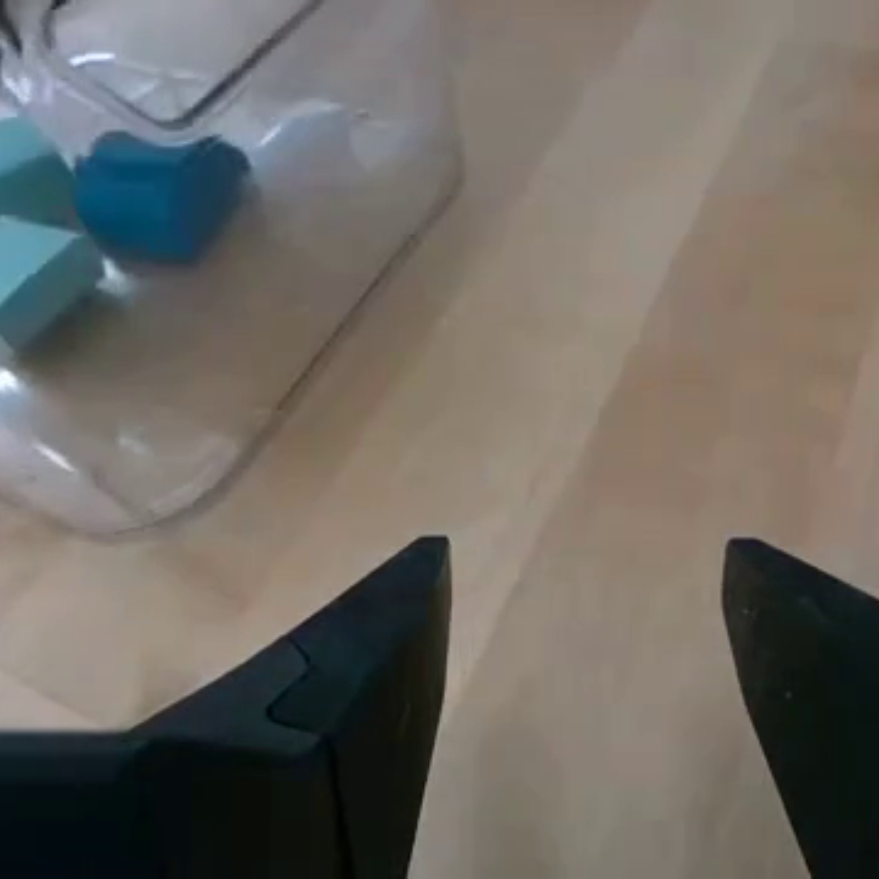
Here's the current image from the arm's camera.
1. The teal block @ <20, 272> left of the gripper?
Yes.
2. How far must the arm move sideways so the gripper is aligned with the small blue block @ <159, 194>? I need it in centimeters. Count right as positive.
-10.1
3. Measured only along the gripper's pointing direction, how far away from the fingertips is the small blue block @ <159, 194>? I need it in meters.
0.115
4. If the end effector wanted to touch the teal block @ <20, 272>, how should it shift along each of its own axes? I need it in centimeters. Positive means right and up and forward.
-12.6, 3.1, 9.2
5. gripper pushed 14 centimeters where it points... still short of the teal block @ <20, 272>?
No.
